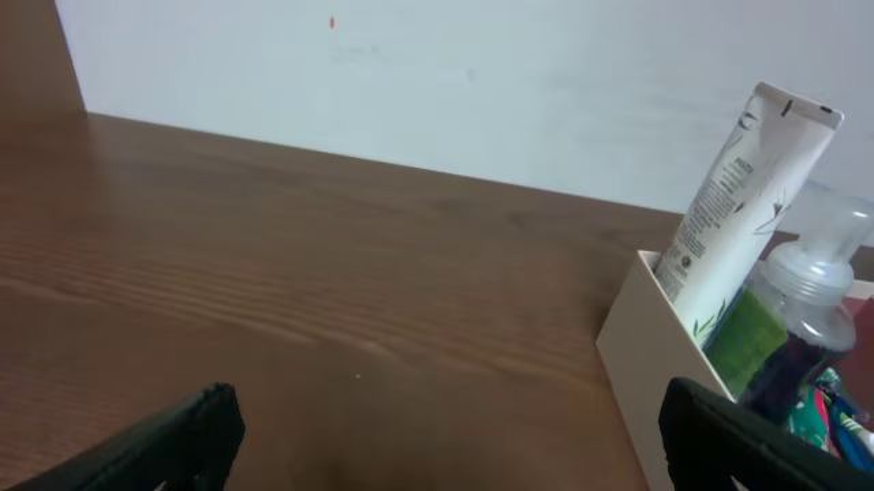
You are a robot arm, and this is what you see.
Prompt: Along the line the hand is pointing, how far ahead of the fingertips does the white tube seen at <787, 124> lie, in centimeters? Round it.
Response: 16

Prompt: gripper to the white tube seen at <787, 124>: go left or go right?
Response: right

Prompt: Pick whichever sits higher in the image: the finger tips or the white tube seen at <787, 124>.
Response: the white tube seen at <787, 124>

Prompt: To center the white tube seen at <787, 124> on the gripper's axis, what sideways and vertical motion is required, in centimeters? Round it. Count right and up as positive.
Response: 18, 3

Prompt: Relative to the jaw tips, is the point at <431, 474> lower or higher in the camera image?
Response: lower

